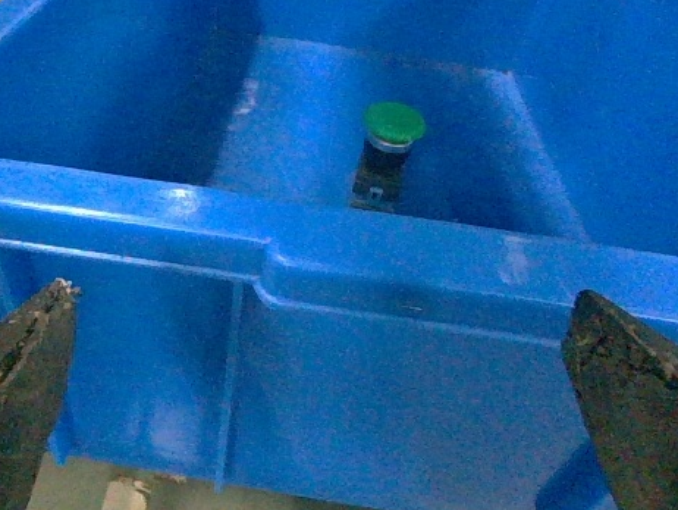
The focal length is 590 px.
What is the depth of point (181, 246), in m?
0.140
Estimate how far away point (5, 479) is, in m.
0.078
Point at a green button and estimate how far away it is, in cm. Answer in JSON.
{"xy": [394, 122], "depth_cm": 36.3}
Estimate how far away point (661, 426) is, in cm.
7.8
